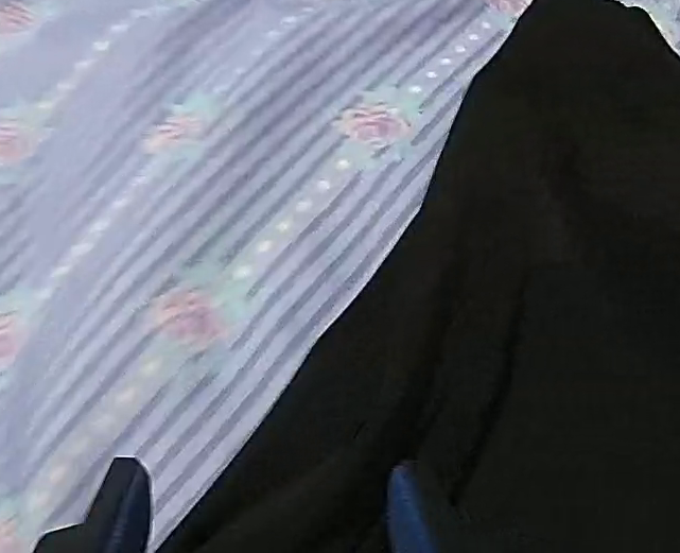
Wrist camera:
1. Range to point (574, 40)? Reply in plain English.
Looks like 224 mm.
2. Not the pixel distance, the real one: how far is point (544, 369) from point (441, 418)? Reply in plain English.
~32 mm
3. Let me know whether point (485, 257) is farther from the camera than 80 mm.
yes
